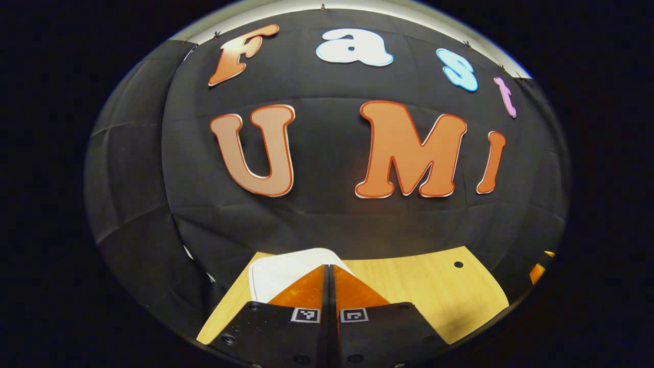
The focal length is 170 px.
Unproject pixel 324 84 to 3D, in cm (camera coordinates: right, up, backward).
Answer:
(-0.6, 34.4, -38.9)

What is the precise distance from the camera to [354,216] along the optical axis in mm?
567

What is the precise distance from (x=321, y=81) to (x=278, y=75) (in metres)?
0.14

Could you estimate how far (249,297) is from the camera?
455mm

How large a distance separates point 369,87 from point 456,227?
75.7 centimetres

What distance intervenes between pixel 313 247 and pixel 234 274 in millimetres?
588

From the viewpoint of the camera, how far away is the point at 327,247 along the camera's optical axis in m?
0.66

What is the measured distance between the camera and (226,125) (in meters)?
0.44

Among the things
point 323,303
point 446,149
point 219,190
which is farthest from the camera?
point 219,190

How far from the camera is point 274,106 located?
1.202 feet

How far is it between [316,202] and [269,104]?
395mm

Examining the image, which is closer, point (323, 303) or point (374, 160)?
point (323, 303)

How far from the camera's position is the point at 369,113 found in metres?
0.40

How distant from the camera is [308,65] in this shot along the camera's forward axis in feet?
1.20

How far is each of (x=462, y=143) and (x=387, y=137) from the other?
30.6 centimetres

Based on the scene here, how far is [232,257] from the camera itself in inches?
27.81

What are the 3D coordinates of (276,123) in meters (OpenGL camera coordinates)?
(-0.134, 0.198, -0.395)

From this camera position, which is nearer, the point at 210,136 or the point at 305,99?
the point at 305,99

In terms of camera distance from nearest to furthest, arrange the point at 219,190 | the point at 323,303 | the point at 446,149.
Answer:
the point at 323,303 < the point at 446,149 < the point at 219,190

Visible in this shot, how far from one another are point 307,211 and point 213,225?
0.46 metres

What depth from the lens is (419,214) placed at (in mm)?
549

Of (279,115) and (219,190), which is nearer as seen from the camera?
(279,115)

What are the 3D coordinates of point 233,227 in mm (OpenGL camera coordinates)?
(-419, -201, -634)
